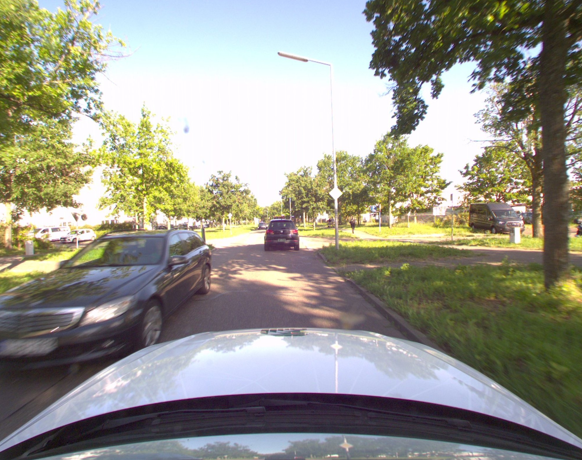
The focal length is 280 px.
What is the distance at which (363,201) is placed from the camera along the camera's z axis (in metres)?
42.7

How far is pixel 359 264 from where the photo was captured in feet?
31.7

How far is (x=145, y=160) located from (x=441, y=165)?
33.9 meters

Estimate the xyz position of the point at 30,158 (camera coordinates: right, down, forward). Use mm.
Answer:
(-7539, -2035, 7808)

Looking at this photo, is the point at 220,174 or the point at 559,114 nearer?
the point at 559,114

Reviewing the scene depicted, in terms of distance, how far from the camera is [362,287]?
20.5 ft

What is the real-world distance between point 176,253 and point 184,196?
150ft

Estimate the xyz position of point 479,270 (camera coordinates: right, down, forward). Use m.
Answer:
(4.00, 0.86, 6.28)

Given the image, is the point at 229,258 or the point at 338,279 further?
the point at 229,258

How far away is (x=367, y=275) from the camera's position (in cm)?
740

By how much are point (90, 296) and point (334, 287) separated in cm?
476

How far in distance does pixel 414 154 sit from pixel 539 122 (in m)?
25.8

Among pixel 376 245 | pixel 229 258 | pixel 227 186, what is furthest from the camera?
pixel 227 186

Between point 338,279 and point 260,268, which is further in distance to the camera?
point 260,268

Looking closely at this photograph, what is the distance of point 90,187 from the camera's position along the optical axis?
18.1 m

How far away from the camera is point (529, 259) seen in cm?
858

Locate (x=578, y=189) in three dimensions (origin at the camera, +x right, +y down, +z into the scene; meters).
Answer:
(30.00, -4.25, 30.87)

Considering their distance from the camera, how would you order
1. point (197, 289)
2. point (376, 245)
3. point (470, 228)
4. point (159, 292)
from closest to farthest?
point (159, 292) < point (197, 289) < point (376, 245) < point (470, 228)

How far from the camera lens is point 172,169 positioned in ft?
52.9

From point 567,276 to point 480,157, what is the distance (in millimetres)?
12874

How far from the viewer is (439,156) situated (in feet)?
112

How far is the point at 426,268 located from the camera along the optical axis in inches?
272

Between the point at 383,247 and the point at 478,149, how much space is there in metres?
8.58
